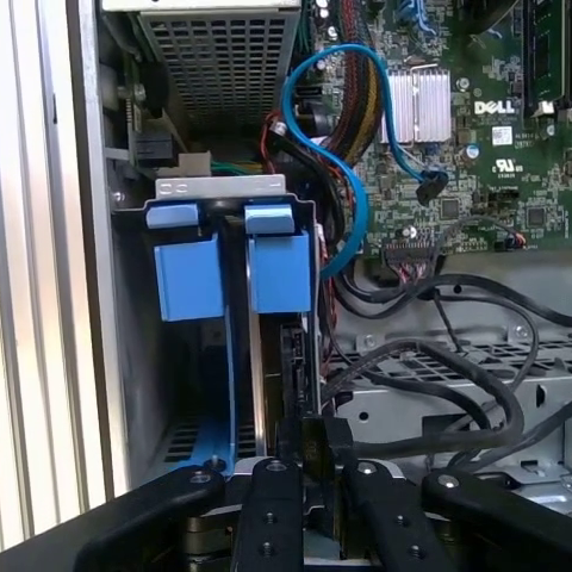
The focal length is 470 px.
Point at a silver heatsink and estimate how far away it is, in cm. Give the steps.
Location: (416, 106)
Edge pixels: (420, 68), (420, 142)
Span in pixels = 142 - 68 = 74 px
Physical span ≈ 4.5 cm
Distance = focal length * physical span / span in pixels = 470 * 4.5 / 74 = 28.6 cm
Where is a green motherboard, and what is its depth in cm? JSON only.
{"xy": [511, 203], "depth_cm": 30.2}
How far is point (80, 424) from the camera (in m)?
0.322
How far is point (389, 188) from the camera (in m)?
0.296
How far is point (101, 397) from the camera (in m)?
0.153
